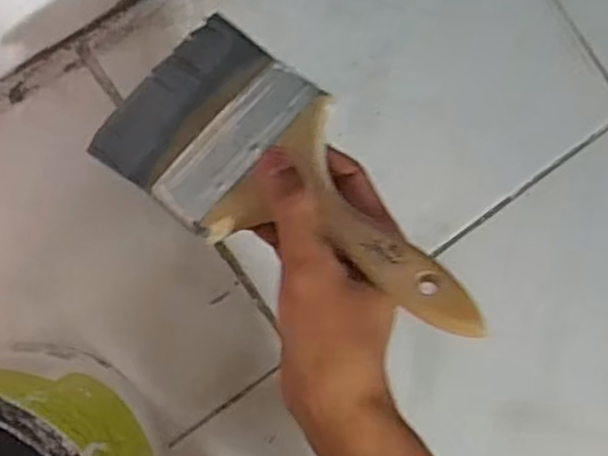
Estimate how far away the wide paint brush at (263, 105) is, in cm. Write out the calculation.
Edge pixels: (143, 78), (484, 334)
True span across the view ≈ 20.9 cm
Span in the image = √((484 − 143)² + (334 − 78)²) = 426 px
Focal length ≈ 740 px
Distance = focal length × true span ÷ span in the image = 740 × 20.9 ÷ 426 = 36.3 cm
